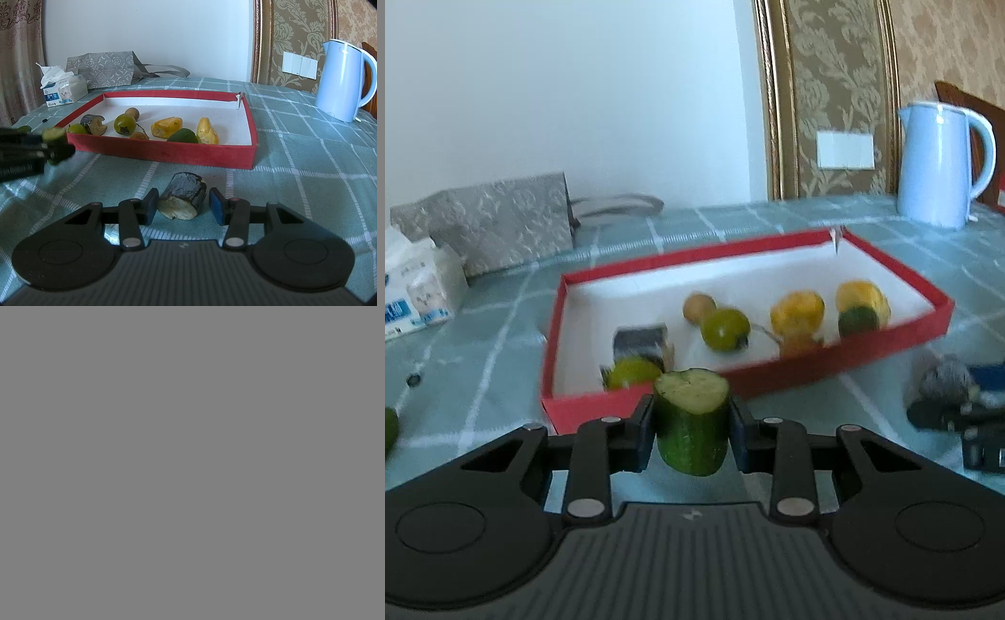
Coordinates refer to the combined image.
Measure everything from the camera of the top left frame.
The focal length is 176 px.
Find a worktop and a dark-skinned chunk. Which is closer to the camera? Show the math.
Worktop: at (306, 164), depth ≈ 20.6 cm
Dark-skinned chunk: at (183, 198), depth ≈ 12.0 cm
Depths: 12.0 < 20.6
Closer to the camera: dark-skinned chunk
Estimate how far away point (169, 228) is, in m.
0.141
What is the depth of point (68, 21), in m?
0.677
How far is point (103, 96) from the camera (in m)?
0.384
